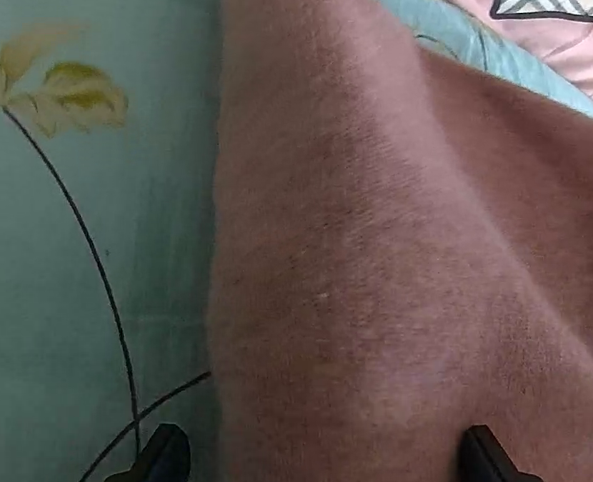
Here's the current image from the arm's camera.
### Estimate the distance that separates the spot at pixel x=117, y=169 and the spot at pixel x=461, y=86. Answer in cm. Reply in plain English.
The real-world distance between the spot at pixel x=117, y=169 and the spot at pixel x=461, y=86 is approximately 13.9 centimeters.

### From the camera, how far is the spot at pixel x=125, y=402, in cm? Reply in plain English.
The range from the camera to the spot at pixel x=125, y=402 is 10.1 centimeters.

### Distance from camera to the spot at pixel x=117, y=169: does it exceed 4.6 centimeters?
yes

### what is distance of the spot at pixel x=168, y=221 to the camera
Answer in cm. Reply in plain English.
Measured from the camera, the spot at pixel x=168, y=221 is 11.4 centimeters away.

